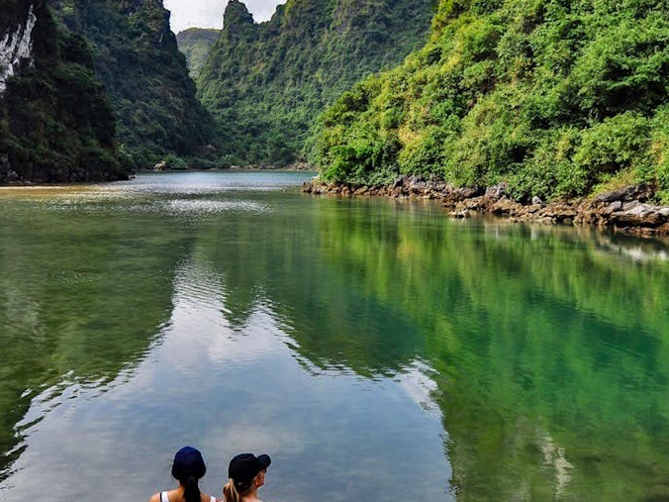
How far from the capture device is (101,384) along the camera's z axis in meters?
10.3

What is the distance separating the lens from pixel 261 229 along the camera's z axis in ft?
107

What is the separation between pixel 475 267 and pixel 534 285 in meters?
3.18

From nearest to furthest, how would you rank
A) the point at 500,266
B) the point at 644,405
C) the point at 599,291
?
the point at 644,405, the point at 599,291, the point at 500,266

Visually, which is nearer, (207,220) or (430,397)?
(430,397)

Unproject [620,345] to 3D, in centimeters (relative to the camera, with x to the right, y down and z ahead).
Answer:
(550, 181, 1269)

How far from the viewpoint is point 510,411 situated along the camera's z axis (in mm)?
9472

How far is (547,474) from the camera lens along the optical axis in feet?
24.5

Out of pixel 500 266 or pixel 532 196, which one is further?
pixel 532 196

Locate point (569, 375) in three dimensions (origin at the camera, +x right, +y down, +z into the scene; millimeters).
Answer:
(3904, 2070, 10969)

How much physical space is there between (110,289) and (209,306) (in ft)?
10.8

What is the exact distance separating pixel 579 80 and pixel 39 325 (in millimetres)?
33531

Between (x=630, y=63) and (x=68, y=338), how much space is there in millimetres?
33396

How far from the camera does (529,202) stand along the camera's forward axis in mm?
39878

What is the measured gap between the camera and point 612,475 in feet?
24.2

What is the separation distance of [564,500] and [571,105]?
3704cm

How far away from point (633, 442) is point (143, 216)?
1356 inches

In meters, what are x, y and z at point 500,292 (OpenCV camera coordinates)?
(4.35, 1.09, 17.42)

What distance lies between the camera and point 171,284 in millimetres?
18422

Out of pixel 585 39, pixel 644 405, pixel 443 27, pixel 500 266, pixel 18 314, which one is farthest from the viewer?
pixel 443 27

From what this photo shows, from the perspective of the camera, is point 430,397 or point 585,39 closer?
point 430,397

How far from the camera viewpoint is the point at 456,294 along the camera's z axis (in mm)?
17266

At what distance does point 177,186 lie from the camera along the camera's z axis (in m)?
76.4
